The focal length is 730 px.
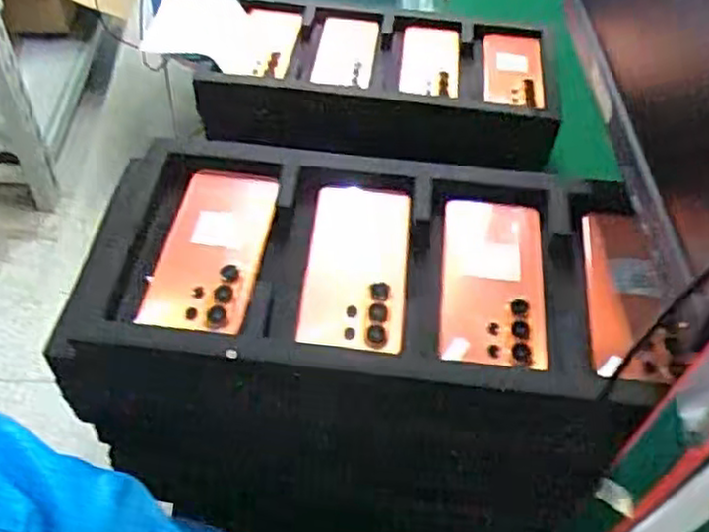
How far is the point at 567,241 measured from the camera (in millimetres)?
617

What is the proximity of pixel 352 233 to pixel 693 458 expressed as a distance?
317mm

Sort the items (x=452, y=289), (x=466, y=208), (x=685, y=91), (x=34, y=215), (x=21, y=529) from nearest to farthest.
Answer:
(x=21, y=529) < (x=452, y=289) < (x=466, y=208) < (x=685, y=91) < (x=34, y=215)

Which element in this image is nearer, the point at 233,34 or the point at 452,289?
the point at 452,289

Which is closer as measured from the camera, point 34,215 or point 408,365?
point 408,365

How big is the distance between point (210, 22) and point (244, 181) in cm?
127.8

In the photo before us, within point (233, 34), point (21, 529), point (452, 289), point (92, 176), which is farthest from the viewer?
point (92, 176)

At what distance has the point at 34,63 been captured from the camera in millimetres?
2169

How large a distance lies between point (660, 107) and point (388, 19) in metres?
0.436

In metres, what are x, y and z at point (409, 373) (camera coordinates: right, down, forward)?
(0.039, 0.077, 0.516)

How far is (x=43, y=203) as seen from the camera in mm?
1942

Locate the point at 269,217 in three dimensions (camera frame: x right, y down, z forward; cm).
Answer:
(-7.3, -4.2, 62.0)

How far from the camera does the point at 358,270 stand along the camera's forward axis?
58.4 centimetres

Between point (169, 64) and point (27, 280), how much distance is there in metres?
0.682

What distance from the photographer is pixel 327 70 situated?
46.12 inches

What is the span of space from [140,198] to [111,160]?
1.779 metres

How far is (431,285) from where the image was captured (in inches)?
23.04

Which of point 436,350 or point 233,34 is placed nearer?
point 436,350

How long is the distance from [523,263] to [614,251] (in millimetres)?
91

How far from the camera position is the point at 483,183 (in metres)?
0.647

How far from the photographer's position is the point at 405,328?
1.806ft

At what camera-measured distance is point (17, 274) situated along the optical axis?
184.6 cm

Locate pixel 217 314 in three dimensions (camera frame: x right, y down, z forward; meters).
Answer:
(-0.104, 0.037, 0.551)
